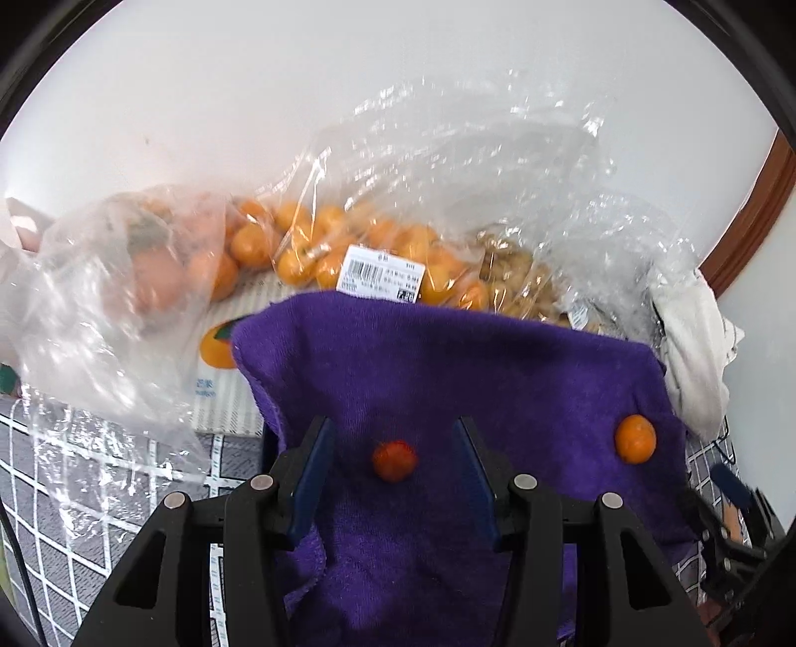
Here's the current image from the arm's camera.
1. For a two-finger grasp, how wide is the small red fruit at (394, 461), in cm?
approx. 2.3 centimeters
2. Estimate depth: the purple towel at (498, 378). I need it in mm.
approx. 207 millimeters
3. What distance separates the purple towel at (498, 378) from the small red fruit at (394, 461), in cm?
approx. 10.2 centimeters
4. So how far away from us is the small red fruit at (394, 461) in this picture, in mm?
approx. 145 millimeters
